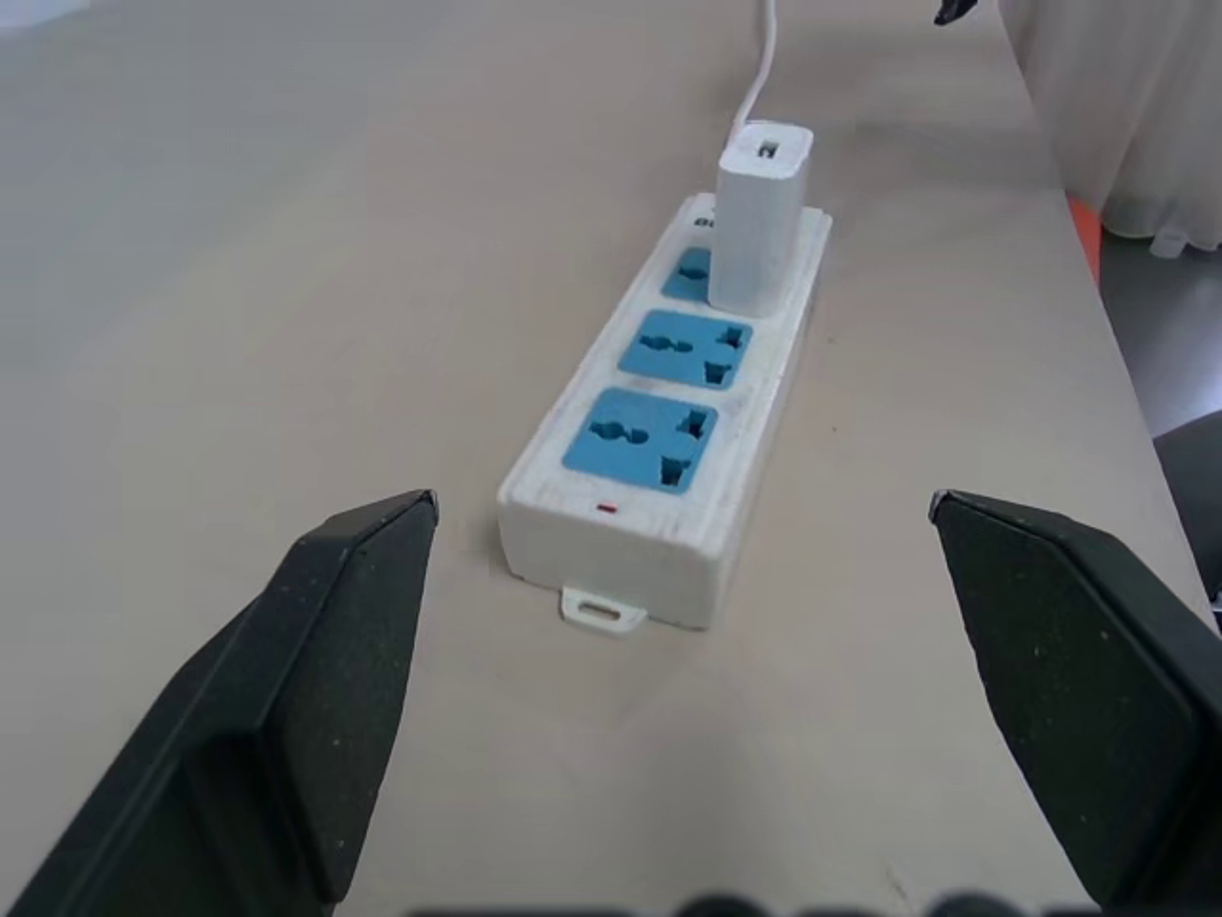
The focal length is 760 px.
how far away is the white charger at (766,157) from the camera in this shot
213 mm.

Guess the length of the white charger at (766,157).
56 mm.

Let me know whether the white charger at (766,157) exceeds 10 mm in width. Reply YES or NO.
YES.

